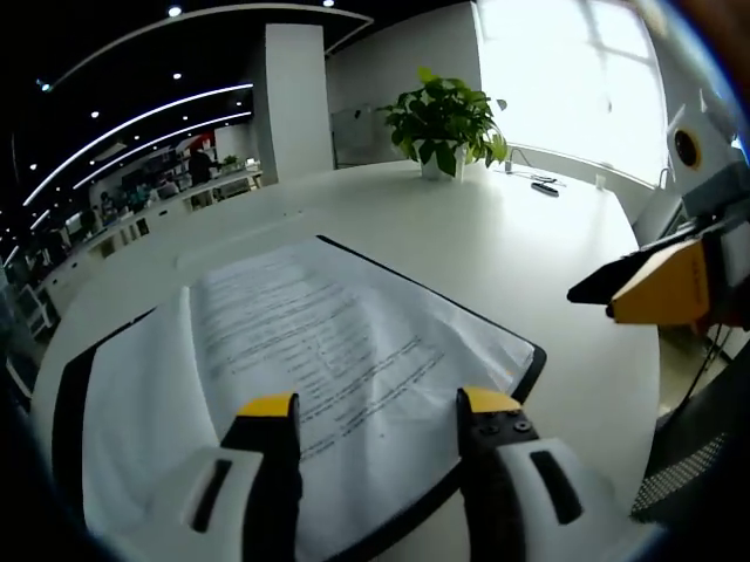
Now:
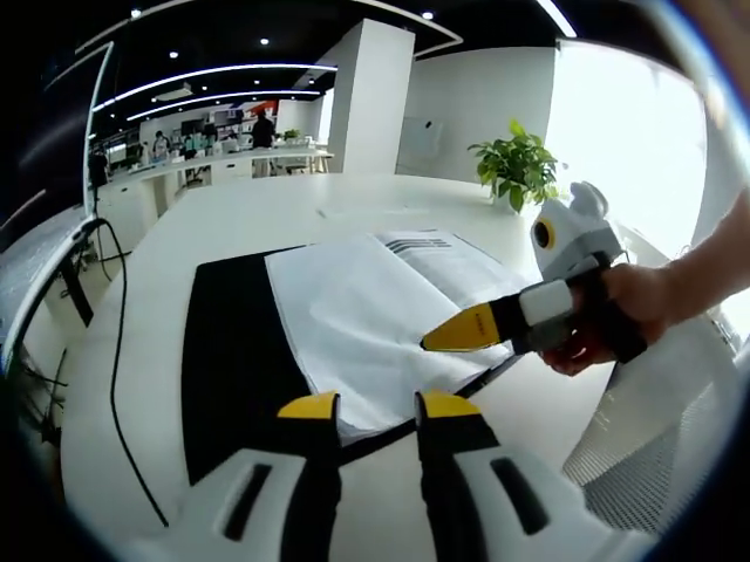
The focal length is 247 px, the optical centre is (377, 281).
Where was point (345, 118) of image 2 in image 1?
[269, 131]
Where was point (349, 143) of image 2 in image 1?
[278, 155]
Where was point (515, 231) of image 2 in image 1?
[445, 201]
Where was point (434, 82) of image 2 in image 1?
[356, 70]
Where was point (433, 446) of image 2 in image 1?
on the gripper
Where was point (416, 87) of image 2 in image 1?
[338, 79]
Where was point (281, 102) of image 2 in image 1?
[217, 131]
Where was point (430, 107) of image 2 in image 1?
[357, 95]
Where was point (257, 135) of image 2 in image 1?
[193, 172]
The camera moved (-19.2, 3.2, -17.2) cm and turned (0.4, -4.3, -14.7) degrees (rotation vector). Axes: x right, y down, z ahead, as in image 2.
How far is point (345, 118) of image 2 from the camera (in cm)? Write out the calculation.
In image 1: (269, 131)
Lens distortion: too large to triangulate
Depth ≈ 238.0 cm
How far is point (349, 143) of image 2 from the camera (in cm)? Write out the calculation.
In image 1: (278, 155)
Lens distortion: too large to triangulate
Depth ≈ 249.7 cm
